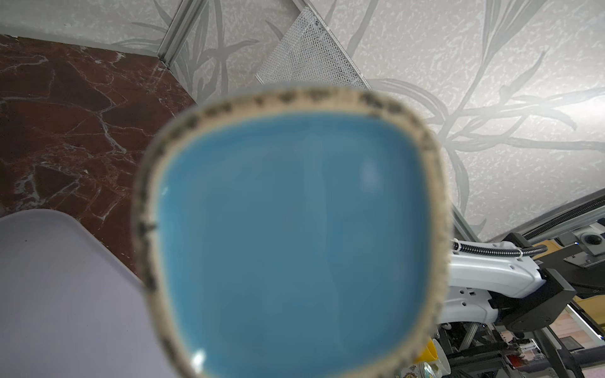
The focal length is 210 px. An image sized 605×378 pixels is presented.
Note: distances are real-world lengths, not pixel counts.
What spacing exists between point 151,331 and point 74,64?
0.46 metres

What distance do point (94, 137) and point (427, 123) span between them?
0.70 m

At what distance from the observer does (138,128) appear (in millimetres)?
420

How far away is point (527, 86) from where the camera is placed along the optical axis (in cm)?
47.7

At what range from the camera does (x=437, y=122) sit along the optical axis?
0.55 metres

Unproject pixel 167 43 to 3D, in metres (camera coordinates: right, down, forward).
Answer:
(-0.385, -0.386, 0.607)

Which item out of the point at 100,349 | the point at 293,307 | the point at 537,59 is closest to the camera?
the point at 293,307

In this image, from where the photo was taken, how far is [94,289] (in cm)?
25.4

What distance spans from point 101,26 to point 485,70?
864 mm

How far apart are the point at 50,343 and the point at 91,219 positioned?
0.447ft

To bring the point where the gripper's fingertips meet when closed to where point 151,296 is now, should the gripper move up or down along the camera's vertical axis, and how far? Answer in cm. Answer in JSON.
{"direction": "up", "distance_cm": 1.8}

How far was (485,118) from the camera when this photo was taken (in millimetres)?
519

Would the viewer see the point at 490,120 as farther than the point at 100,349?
Yes

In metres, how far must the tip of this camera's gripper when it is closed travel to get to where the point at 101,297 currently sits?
0.30

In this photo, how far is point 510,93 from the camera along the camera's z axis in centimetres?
48.9

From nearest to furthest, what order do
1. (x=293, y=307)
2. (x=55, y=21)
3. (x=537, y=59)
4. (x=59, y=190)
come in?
(x=293, y=307) < (x=59, y=190) < (x=55, y=21) < (x=537, y=59)

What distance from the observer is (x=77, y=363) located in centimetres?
21.8

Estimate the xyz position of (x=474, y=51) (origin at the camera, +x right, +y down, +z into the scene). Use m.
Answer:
(0.390, -0.289, 0.478)

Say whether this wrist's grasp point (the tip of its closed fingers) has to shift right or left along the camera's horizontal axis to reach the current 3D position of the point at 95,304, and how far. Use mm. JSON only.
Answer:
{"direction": "left", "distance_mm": 241}

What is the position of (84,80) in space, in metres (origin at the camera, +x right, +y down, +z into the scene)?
(-0.398, -0.184, 0.388)

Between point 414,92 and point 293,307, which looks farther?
point 414,92

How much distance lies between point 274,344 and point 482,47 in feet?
2.20

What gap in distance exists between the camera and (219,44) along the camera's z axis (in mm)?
604

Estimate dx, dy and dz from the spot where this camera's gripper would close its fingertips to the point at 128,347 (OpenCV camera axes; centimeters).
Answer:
(-20.4, 12.5, 15.6)

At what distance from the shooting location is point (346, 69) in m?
0.52

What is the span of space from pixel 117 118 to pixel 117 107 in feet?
0.09

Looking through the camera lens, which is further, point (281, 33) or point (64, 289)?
point (281, 33)
